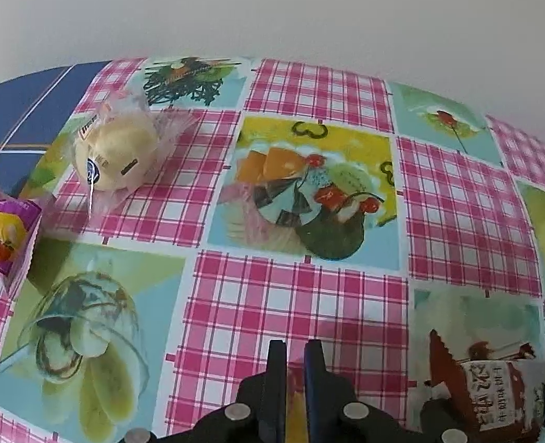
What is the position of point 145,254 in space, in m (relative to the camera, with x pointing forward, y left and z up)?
(0.175, 0.074, -0.017)

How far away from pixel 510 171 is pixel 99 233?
1.120 ft

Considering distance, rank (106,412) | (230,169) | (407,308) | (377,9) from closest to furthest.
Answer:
(106,412)
(407,308)
(230,169)
(377,9)

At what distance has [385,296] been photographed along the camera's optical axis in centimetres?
16.8

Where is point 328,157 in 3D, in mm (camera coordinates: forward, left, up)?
(220, -38, 45)

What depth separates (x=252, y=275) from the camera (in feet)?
0.56

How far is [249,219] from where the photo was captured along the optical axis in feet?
0.62

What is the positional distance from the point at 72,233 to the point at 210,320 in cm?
11.2

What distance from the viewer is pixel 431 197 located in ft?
0.68

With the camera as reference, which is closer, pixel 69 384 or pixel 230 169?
pixel 69 384

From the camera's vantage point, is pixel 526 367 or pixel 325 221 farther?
pixel 325 221

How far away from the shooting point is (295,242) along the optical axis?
0.601ft

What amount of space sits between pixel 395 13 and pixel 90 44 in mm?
342

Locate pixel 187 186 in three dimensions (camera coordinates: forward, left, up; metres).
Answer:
(0.202, 0.055, 0.024)

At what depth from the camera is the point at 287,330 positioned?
156 mm

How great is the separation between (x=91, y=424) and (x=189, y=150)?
7.28 inches

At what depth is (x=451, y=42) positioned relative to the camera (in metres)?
0.26

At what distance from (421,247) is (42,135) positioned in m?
0.33

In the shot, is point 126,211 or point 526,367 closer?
point 526,367

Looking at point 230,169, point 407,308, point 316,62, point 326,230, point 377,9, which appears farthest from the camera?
point 316,62

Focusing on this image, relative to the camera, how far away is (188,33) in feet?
0.96

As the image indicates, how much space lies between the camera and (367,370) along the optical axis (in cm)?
14.6

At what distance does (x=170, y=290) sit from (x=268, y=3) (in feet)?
0.91
